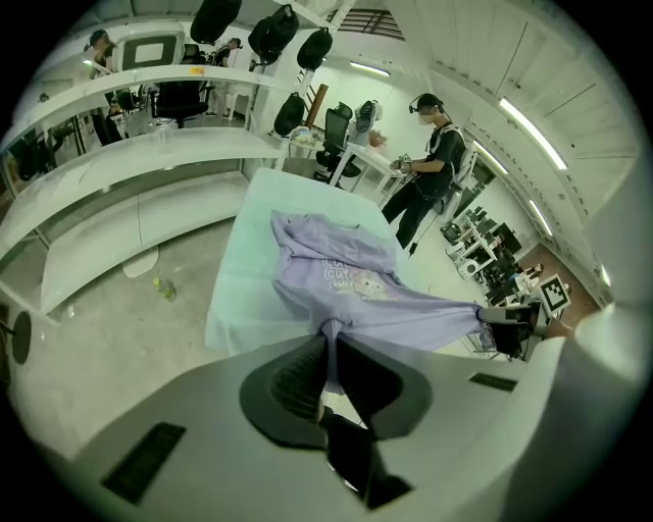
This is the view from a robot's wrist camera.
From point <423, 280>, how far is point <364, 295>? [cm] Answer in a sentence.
The distance is about 188.4 centimeters.
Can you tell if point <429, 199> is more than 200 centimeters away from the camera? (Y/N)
N
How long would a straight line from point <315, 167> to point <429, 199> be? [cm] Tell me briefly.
Roughly 165.3 centimeters in a straight line.
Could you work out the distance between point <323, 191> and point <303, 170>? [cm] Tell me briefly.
Looks like 167.5 centimeters.
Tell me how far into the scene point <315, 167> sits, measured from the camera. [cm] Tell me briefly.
Roughly 209.5 centimeters.
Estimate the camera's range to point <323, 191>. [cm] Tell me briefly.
64.4 centimeters.
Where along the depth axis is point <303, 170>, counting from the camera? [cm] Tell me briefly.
197.9 centimeters from the camera.
